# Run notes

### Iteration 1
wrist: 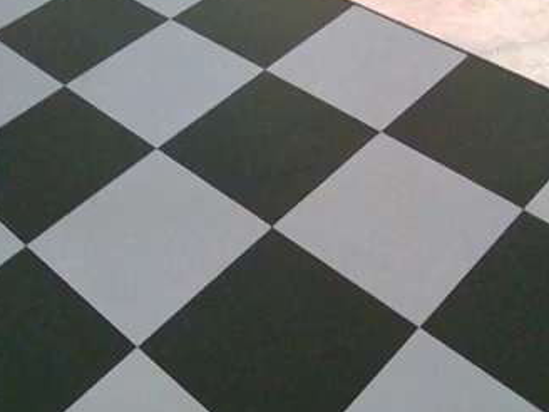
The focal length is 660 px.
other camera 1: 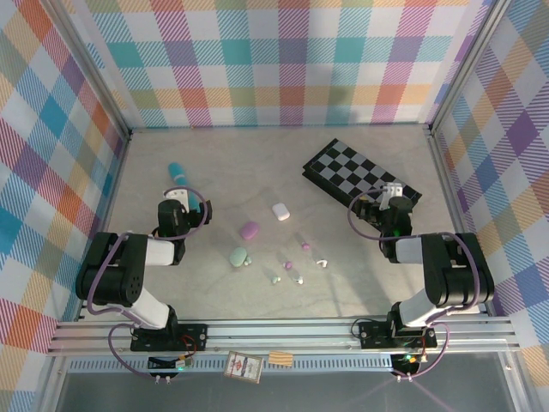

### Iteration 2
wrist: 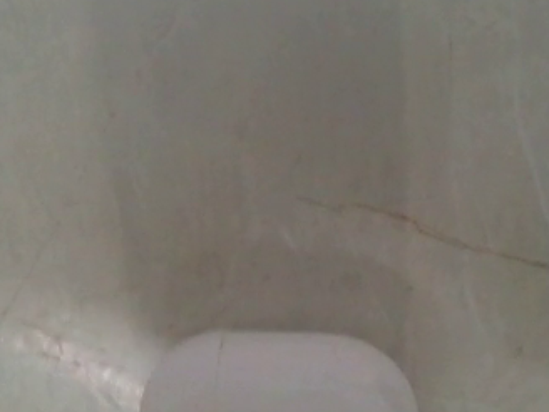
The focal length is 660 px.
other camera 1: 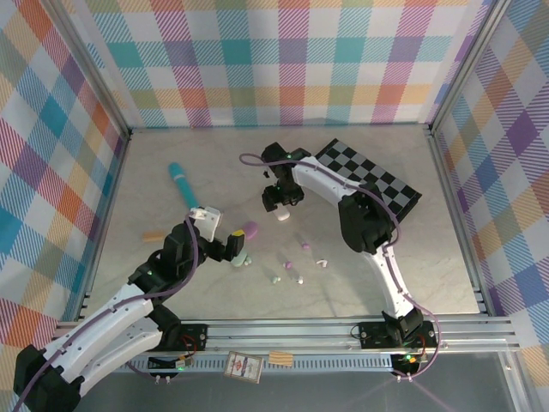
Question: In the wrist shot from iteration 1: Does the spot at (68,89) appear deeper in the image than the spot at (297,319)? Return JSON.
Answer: {"value": true}

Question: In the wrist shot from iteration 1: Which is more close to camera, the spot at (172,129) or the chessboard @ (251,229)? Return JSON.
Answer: {"value": "chessboard @ (251,229)"}

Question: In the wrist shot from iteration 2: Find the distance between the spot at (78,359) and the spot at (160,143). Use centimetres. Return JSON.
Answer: {"value_cm": 4.3}

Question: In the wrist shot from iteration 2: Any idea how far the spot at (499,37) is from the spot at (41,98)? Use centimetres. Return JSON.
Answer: {"value_cm": 7.2}

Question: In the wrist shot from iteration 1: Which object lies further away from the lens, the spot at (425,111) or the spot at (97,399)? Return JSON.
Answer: {"value": "spot at (425,111)"}

